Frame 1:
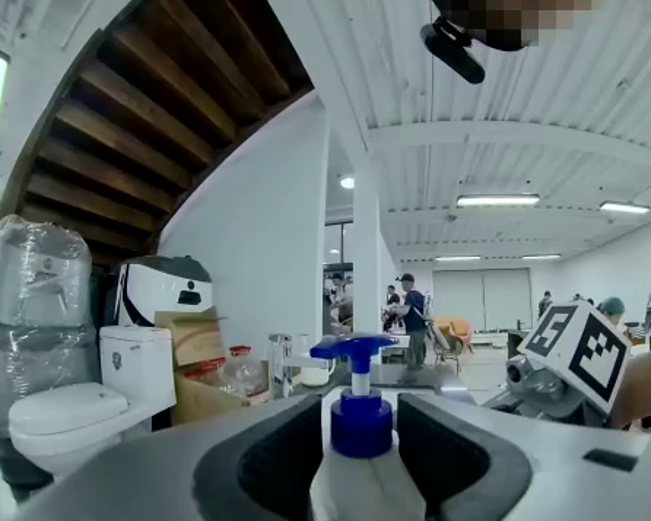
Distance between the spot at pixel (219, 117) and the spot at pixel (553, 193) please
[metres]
4.35
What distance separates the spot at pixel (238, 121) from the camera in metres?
1.63
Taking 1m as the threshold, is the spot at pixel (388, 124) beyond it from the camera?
Yes.
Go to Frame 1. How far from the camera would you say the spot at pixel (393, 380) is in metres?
0.65
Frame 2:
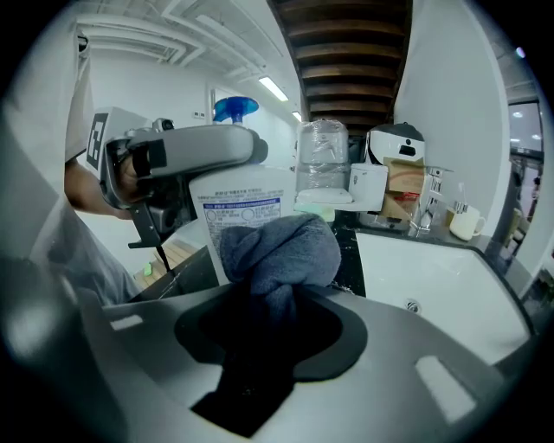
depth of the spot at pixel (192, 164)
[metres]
0.07
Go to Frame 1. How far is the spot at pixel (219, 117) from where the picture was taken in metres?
1.47
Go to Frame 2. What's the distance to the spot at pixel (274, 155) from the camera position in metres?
3.50
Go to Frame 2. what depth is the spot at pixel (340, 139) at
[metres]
1.03
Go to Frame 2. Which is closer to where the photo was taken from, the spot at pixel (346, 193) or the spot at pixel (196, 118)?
spot at pixel (346, 193)
